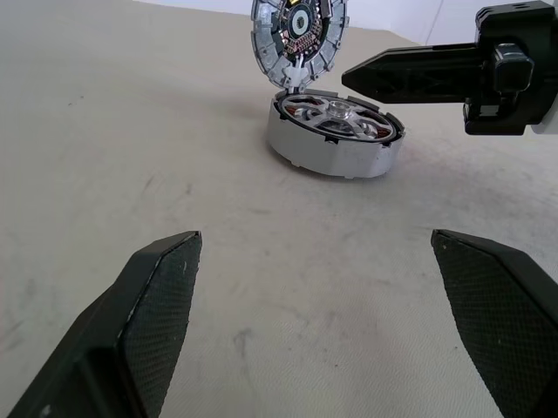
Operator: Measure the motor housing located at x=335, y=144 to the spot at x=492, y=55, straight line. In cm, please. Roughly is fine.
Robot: 9 cm
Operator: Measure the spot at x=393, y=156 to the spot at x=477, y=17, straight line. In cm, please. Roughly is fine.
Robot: 9 cm
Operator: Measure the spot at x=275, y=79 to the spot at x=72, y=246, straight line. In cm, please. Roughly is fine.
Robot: 17 cm
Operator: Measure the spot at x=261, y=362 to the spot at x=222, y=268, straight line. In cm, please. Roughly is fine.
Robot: 4 cm
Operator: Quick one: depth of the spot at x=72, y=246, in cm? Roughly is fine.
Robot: 14 cm
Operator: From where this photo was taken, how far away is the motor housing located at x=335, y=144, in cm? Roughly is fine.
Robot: 21 cm
